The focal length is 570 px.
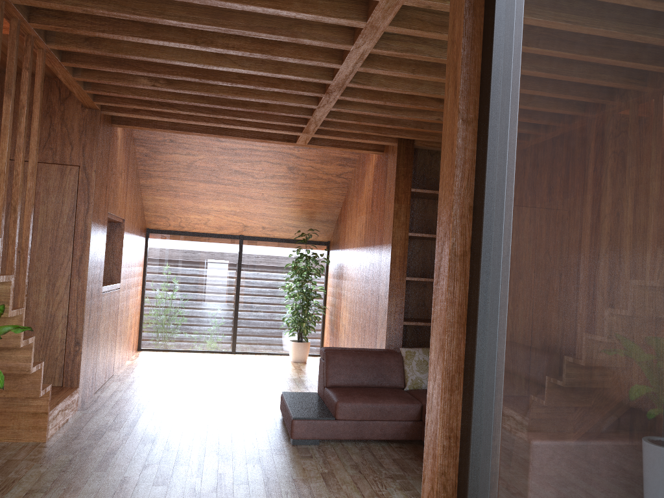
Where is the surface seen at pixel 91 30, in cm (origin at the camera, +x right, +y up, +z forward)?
(-124, 111, 286)

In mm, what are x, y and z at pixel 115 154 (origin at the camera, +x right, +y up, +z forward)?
(-1994, 866, 5065)

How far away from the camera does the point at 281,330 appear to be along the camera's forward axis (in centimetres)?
767

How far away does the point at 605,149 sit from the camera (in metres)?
0.98

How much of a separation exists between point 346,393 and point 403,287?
3.85ft

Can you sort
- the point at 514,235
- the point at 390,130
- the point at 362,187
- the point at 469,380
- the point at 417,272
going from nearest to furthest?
the point at 514,235, the point at 469,380, the point at 390,130, the point at 417,272, the point at 362,187

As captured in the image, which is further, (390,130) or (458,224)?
(390,130)

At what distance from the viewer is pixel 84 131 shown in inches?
173

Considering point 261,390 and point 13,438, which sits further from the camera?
point 261,390

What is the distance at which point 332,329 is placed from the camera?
7.20 meters

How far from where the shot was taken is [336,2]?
8.32 feet

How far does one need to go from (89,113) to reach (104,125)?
0.62ft

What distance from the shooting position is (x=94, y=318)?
4720 mm

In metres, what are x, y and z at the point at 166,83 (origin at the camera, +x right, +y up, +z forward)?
(-1.13, 1.10, 3.74)

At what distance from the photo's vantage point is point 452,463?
1.42 m

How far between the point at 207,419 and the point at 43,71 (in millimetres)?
2609

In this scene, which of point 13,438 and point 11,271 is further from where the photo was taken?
point 13,438

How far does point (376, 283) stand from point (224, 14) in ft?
9.95

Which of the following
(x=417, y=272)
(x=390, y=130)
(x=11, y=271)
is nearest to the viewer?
(x=11, y=271)

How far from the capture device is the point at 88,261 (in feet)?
14.3

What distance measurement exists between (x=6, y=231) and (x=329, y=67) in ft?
9.18

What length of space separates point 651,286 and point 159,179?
6.29m

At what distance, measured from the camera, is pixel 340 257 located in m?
6.98
